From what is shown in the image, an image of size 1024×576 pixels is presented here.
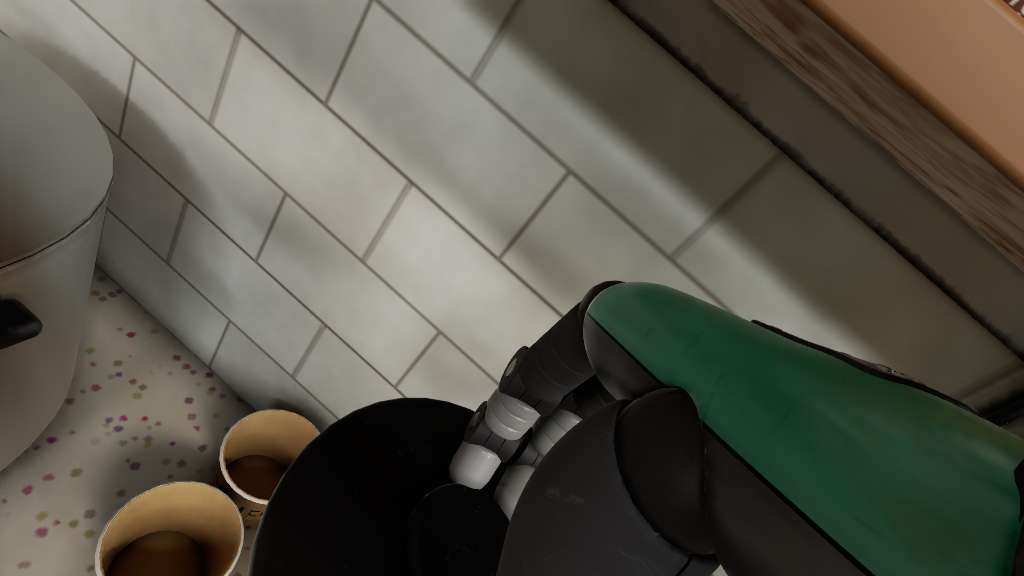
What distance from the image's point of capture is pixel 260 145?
1.546ft

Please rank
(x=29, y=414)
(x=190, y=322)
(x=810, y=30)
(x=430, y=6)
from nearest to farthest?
(x=810, y=30), (x=430, y=6), (x=29, y=414), (x=190, y=322)

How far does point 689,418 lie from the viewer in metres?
0.091

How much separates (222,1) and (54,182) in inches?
8.09

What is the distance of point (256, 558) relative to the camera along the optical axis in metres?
0.167

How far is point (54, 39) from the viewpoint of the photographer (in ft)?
1.696

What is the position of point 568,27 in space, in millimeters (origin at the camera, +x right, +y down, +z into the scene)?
(38, -176, 338)

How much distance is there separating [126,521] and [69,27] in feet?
1.588

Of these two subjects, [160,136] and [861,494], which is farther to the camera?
[160,136]

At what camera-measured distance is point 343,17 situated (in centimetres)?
39.4

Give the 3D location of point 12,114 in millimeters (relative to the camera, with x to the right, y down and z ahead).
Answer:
(-343, -119, 343)

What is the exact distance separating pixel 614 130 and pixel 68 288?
1.368 feet

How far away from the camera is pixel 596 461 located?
0.094m

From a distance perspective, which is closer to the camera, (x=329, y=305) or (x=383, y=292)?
(x=383, y=292)

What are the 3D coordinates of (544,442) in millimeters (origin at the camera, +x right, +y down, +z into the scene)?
(14, 67, 217)

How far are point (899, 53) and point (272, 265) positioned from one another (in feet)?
1.744

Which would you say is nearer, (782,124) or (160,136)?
(782,124)

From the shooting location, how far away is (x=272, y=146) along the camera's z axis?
18.37 inches

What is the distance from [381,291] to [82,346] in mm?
378

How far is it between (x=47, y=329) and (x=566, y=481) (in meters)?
0.452

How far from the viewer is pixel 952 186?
213 mm

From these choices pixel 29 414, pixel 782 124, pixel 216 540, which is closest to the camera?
pixel 782 124

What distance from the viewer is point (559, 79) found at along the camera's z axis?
35.3 centimetres
